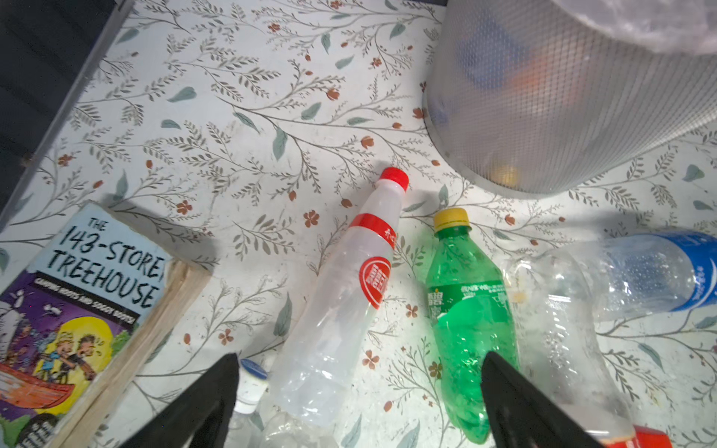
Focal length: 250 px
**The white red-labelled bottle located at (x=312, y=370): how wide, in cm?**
5.2

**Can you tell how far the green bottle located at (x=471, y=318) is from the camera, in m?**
0.184

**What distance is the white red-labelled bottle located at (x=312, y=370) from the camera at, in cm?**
16.8

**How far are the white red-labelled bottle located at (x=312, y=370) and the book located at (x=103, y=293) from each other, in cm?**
18.2

